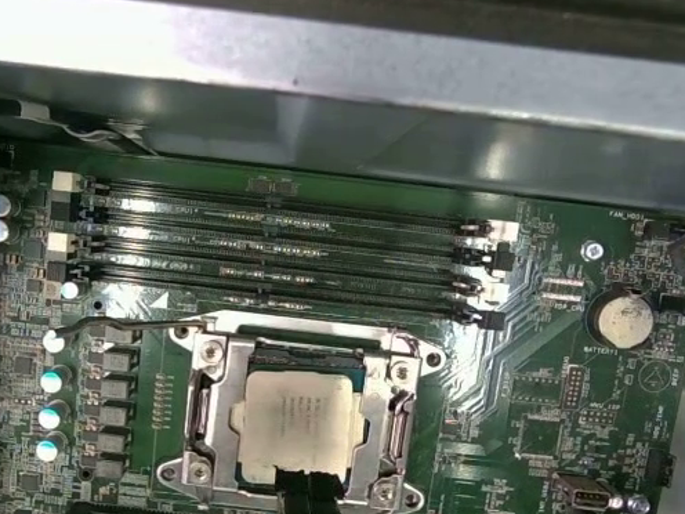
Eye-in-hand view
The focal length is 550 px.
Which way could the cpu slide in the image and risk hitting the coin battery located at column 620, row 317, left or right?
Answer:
right
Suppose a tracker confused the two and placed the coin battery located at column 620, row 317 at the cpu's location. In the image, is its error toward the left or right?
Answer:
left
